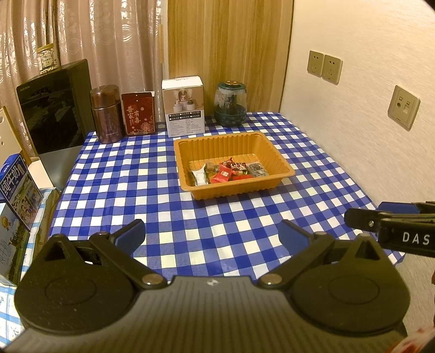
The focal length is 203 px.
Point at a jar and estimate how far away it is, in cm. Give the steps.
Pixel: (230, 104)
Endpoints: (213, 104), (246, 104)
Size in pixels = 246 - 213 = 33 px
Real size ≈ 12.2 cm
Depth = focal length · real size / size in pixels = 203 · 12.2 / 33 = 75.0 cm
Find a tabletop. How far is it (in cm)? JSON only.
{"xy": [122, 174], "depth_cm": 53.6}
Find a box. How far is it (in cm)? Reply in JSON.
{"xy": [183, 107], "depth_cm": 64.2}
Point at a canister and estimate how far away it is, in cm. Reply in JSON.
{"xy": [106, 114], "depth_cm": 59.6}
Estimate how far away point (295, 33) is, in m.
0.648
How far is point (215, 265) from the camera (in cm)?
34.7
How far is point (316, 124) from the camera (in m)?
0.680
